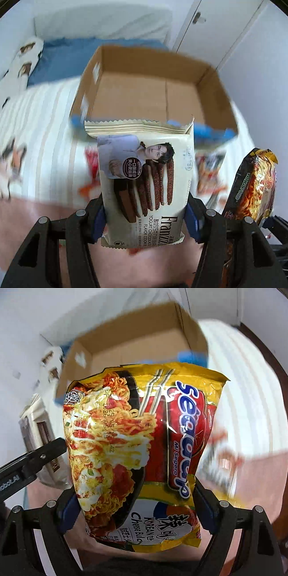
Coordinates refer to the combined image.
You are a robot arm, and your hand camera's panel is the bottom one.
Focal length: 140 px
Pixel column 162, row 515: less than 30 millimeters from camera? No.
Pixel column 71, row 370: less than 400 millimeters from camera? Yes.
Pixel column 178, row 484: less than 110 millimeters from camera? Yes.
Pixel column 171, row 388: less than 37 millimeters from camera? No.
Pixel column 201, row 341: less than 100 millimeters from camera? No.
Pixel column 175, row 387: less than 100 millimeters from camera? Yes.
